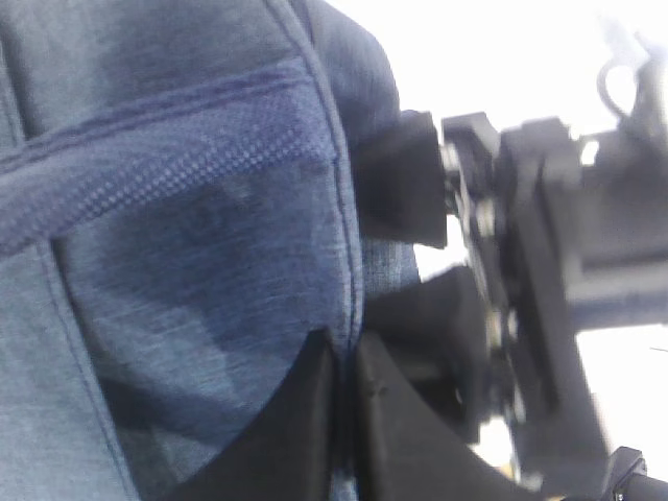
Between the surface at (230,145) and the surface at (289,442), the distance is 5.4 cm.
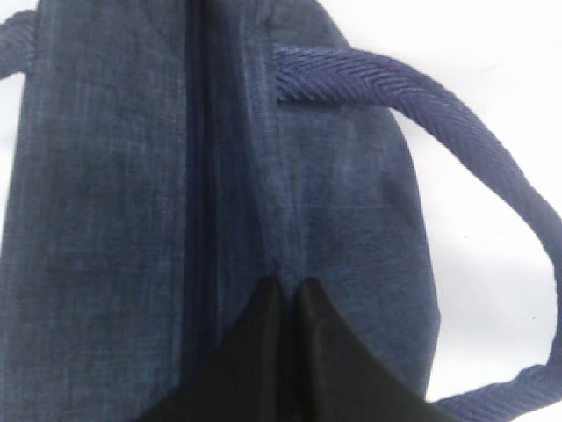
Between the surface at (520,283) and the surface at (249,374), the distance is 17.2 cm.
